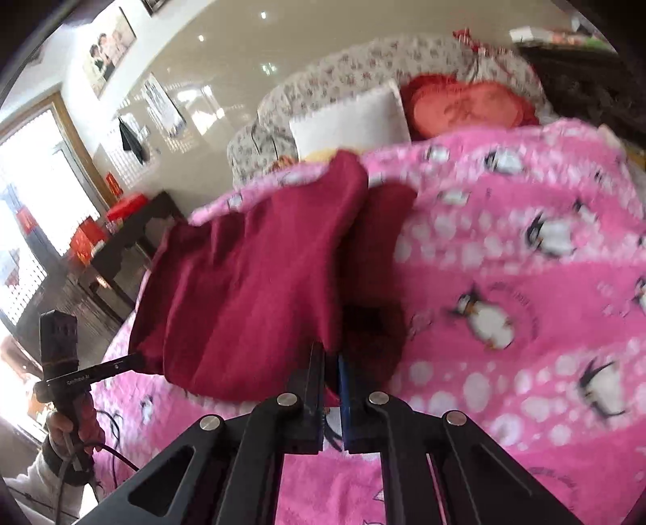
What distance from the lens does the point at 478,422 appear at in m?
0.11

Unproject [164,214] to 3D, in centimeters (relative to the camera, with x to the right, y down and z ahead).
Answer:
(-126.0, -57.2, 159.8)

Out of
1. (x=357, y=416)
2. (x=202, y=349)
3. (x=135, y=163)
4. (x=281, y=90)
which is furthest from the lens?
(x=135, y=163)

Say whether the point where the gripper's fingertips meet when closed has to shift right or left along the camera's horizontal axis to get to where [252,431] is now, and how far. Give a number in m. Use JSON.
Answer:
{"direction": "left", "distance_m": 0.022}

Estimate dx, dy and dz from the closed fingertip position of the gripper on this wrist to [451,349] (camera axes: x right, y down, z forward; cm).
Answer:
(7.5, 0.1, 0.5)

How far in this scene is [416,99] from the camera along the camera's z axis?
0.58 m

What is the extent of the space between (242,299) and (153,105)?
182.4 cm

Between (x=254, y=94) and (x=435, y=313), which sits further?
(x=254, y=94)

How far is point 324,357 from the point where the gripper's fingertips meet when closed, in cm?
2.2

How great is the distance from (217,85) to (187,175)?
27.93 inches

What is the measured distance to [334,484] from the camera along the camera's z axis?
0.12 metres

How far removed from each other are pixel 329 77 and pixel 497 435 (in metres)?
1.01

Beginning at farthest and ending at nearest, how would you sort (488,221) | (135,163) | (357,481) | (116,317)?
(116,317), (135,163), (488,221), (357,481)

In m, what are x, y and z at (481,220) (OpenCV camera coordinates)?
(0.134, -0.057, 0.178)

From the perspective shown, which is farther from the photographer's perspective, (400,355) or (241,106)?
(241,106)

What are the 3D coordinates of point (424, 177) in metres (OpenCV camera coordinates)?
(0.124, -0.137, 0.273)

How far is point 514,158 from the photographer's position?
203 mm

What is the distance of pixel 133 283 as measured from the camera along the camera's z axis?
6.591 ft

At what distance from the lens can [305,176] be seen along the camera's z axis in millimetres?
459

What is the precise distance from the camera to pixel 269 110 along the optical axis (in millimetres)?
802

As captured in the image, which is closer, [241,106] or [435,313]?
[435,313]

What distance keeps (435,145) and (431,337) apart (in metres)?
0.31

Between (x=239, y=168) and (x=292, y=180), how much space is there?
67.5cm

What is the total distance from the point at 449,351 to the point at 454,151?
0.28m

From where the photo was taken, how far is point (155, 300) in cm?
29.1

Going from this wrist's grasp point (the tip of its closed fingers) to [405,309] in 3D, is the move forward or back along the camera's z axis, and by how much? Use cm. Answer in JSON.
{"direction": "forward", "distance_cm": 2.8}

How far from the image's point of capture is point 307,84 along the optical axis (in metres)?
0.69
